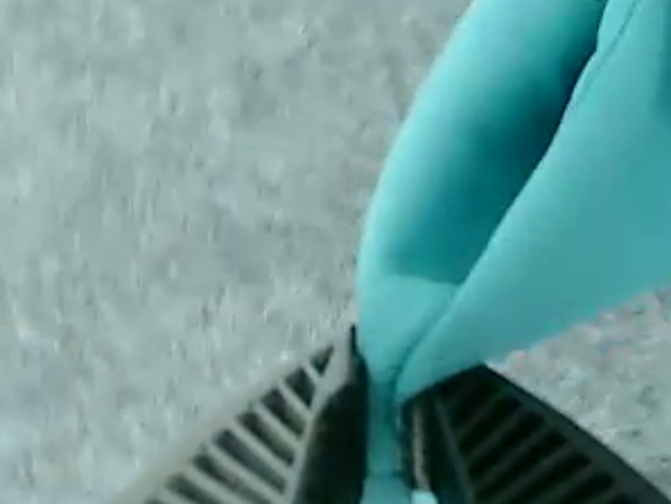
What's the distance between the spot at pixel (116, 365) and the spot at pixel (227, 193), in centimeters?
5.5cm
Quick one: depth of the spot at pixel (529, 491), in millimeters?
101mm
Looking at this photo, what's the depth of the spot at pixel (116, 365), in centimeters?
27.9cm
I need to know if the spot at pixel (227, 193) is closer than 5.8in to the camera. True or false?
false
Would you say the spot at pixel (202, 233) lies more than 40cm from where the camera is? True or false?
false
